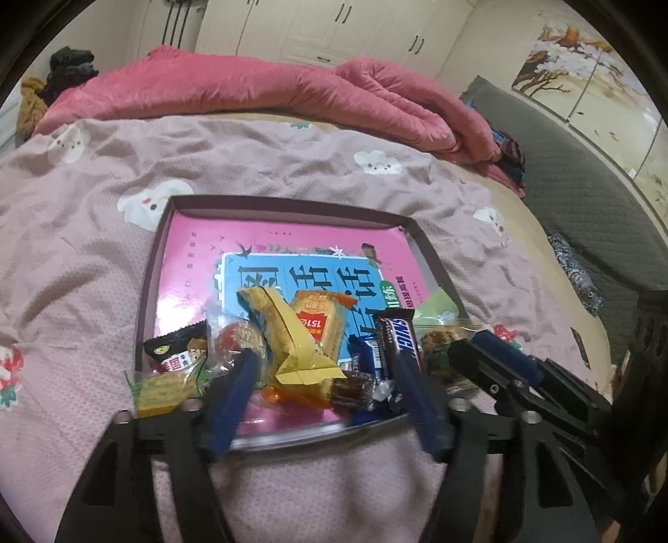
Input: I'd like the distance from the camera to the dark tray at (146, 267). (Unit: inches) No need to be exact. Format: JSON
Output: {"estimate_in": 6}
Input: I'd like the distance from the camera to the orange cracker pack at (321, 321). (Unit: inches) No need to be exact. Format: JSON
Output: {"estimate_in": 8}
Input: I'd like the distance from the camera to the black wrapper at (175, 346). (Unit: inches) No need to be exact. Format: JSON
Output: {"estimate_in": 6}
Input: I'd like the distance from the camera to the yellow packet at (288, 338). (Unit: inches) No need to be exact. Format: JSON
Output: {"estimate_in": 6}
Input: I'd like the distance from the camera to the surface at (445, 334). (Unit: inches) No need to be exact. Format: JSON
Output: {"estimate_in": 7}
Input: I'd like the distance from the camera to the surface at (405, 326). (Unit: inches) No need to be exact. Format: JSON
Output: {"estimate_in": 8}
